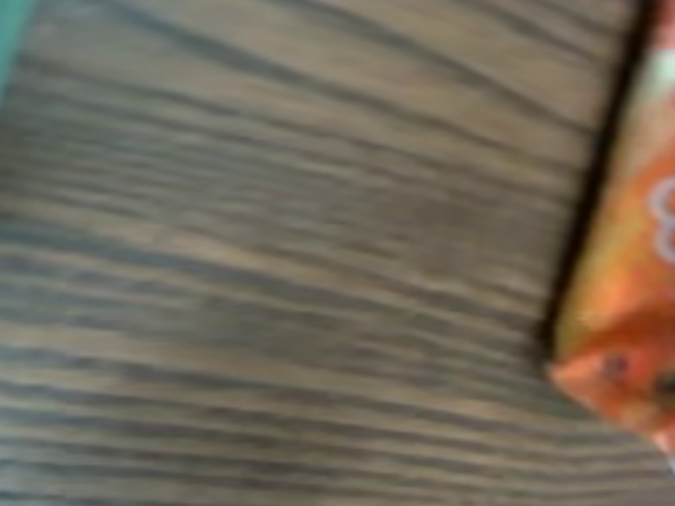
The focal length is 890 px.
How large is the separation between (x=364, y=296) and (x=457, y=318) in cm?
1.9

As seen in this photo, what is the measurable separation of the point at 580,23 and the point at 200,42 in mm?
63

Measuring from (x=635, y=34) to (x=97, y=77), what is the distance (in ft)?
0.29

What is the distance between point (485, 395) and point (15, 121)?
0.09 m

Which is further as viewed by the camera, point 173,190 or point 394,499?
point 394,499

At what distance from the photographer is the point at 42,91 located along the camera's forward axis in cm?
10.8

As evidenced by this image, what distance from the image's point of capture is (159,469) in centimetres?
13.1

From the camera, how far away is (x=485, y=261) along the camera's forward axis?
0.489ft

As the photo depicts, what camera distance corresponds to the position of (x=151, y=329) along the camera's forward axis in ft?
0.41

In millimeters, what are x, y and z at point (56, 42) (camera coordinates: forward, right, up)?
(107, -35, 26)

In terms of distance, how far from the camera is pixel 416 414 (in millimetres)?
152

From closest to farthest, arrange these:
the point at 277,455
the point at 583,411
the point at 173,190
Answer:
the point at 173,190 → the point at 277,455 → the point at 583,411

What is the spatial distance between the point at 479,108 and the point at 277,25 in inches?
1.44

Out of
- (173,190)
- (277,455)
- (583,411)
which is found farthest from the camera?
(583,411)

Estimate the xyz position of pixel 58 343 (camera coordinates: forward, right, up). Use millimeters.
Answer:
(118, -38, -12)

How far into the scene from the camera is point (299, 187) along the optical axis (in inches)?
5.08

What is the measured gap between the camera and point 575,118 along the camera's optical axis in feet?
0.49

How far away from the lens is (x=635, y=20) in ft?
0.49

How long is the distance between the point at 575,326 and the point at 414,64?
2.15 inches

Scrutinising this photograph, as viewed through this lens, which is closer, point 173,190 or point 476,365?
point 173,190

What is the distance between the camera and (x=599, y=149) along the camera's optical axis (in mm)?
155

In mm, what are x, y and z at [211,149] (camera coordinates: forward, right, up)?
(121, -17, 14)
